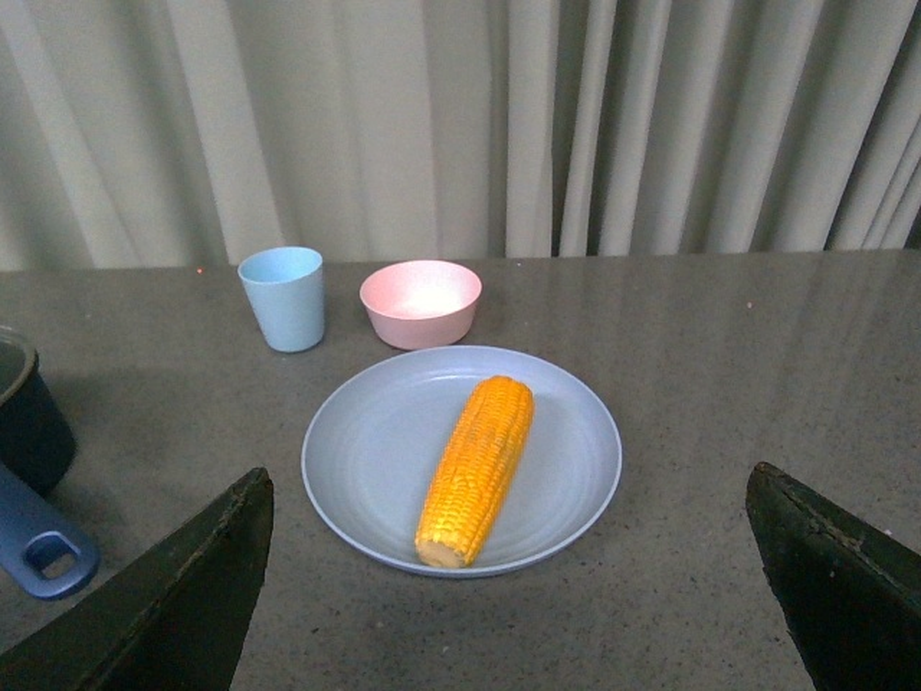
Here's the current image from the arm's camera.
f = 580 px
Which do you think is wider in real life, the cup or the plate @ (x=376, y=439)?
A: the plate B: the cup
A
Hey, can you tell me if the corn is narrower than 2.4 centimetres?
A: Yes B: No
B
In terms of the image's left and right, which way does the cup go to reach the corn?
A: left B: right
B
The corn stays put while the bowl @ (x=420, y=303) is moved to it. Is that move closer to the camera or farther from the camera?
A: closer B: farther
A
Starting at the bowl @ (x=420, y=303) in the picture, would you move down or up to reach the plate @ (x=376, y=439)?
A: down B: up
A
